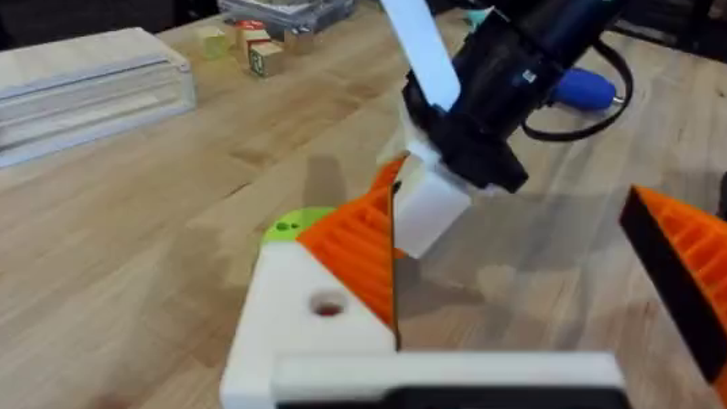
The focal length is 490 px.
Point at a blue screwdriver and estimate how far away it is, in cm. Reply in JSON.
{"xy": [581, 87], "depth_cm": 60.7}
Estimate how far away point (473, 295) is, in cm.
36.5
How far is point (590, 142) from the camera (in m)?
0.56
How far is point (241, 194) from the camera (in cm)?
42.4
